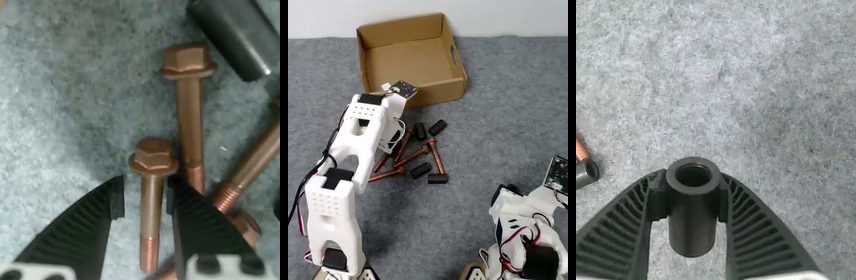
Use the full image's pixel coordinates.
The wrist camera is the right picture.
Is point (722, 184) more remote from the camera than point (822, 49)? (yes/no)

no

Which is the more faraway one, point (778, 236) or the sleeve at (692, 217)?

the sleeve at (692, 217)

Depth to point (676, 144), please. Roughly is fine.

23 centimetres

